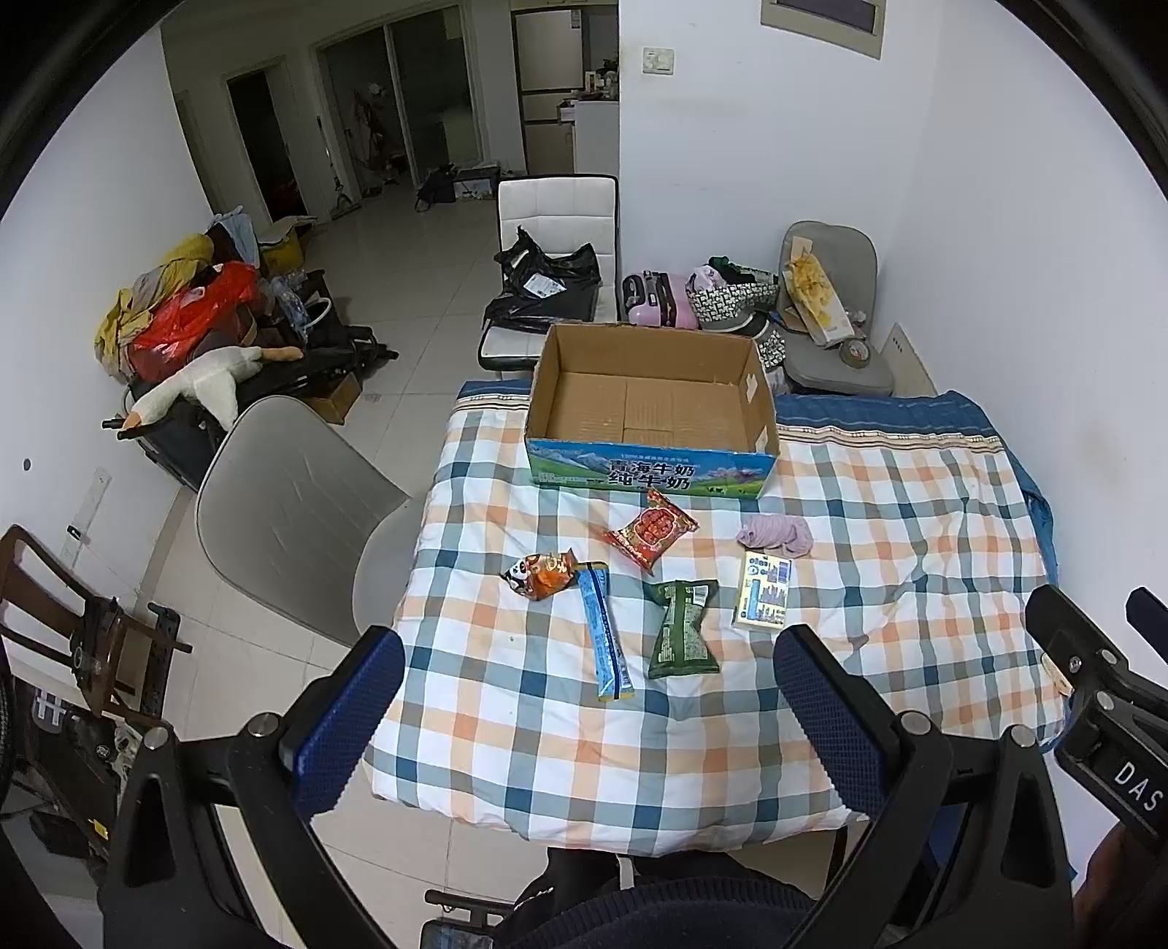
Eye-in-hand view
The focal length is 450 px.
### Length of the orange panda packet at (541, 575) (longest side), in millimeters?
85

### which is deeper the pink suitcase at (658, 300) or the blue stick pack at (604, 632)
pink suitcase

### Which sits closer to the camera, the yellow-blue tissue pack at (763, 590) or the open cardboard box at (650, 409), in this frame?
yellow-blue tissue pack

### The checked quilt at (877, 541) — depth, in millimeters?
581

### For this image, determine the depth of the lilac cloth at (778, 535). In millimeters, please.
585

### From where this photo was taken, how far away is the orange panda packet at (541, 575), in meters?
0.537

